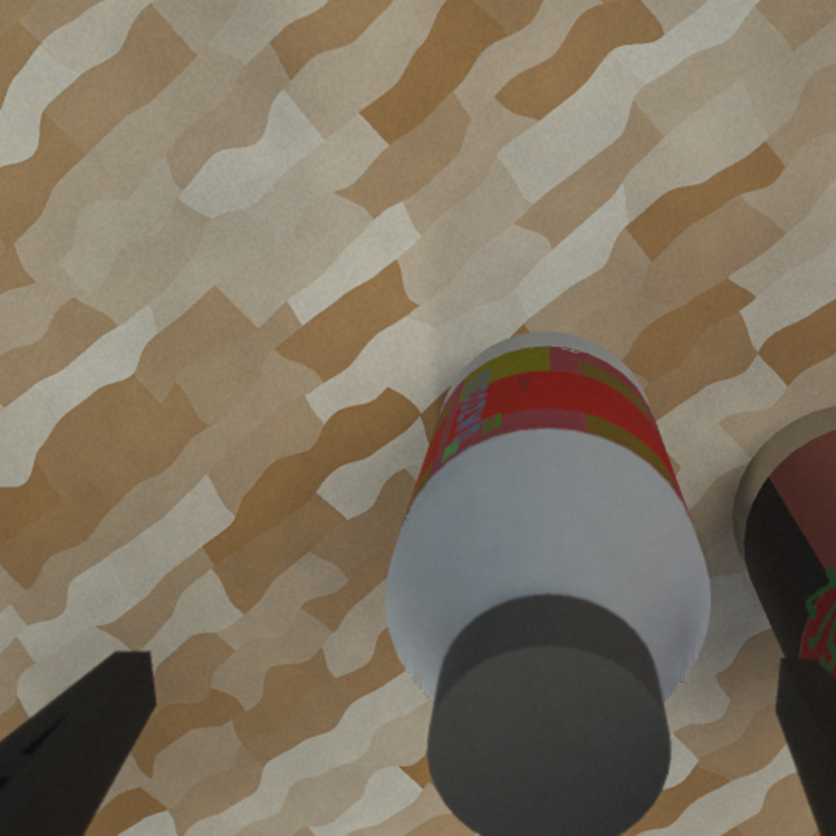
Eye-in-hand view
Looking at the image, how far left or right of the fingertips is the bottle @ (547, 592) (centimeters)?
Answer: 1.0 to the right
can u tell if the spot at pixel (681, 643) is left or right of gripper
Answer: right
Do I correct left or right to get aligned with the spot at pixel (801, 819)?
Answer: right
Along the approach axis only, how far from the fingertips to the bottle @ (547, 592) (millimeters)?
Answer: 13
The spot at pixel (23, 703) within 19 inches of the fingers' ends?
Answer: Yes
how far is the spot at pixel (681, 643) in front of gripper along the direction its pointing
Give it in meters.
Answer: 0.023
